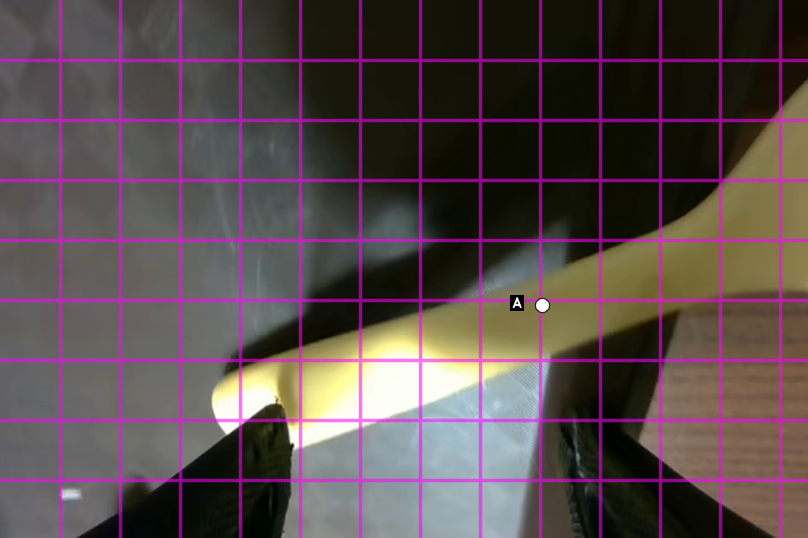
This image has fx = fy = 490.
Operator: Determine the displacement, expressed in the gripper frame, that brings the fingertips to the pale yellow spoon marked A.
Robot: right: 2.3 centimetres, up: 2.8 centimetres, forward: 0.5 centimetres
